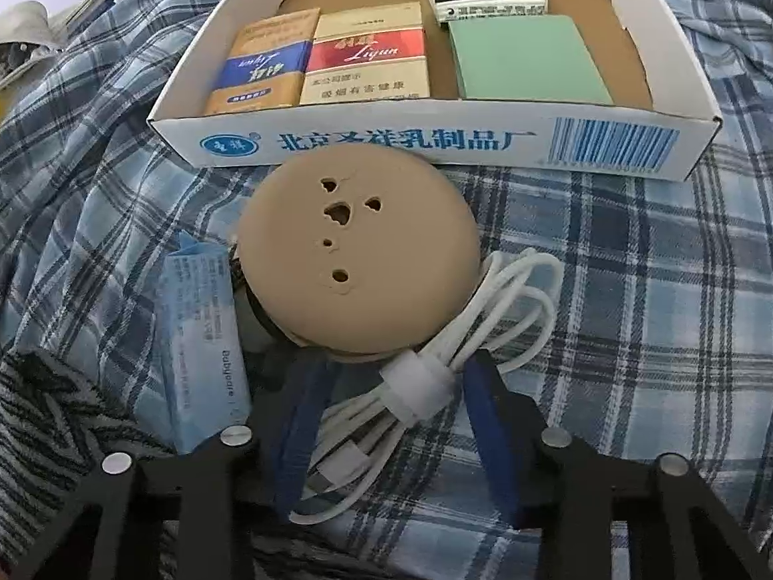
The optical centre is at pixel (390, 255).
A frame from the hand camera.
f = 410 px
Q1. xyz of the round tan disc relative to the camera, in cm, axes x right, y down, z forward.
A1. (-0.9, -0.1, 12.9)

